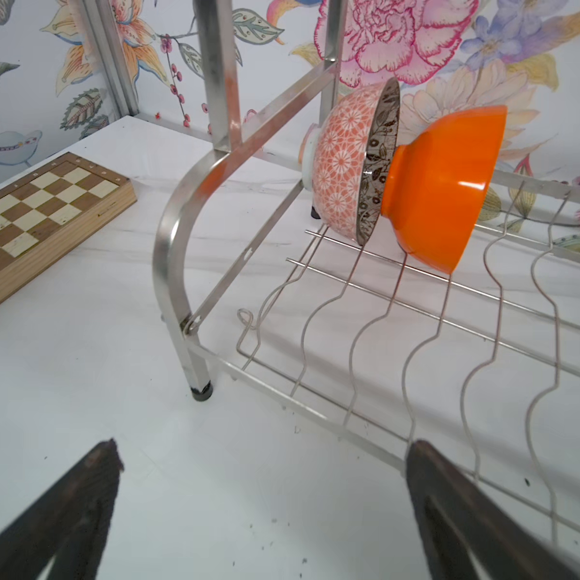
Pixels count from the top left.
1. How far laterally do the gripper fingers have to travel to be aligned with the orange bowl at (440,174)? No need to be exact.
Close to 11 centimeters to the right.
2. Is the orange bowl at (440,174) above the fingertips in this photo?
Yes.
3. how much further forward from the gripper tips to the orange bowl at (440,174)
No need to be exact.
About 15 centimeters, forward only.
